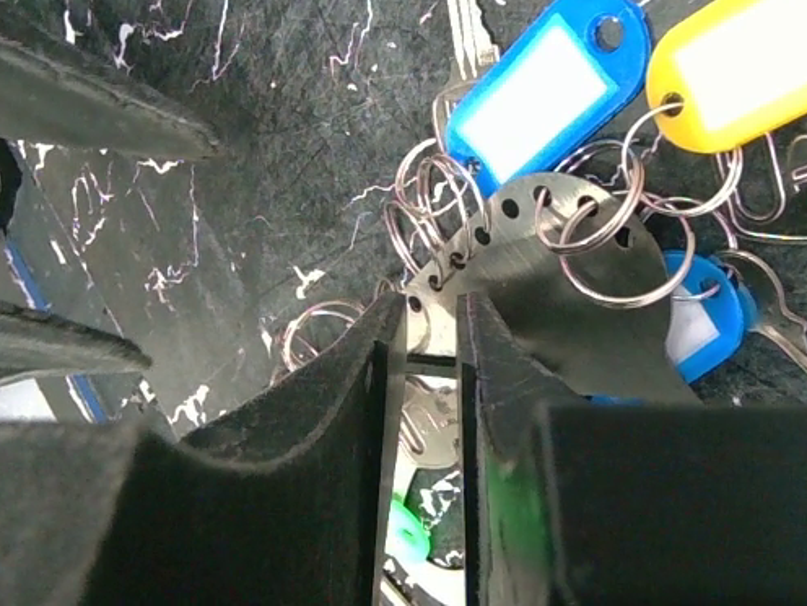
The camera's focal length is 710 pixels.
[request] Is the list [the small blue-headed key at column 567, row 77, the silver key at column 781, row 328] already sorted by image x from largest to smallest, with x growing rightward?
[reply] no
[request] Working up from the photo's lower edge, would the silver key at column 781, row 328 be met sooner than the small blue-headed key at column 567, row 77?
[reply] yes
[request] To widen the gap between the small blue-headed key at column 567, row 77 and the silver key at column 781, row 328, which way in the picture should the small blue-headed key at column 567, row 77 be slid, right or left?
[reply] left
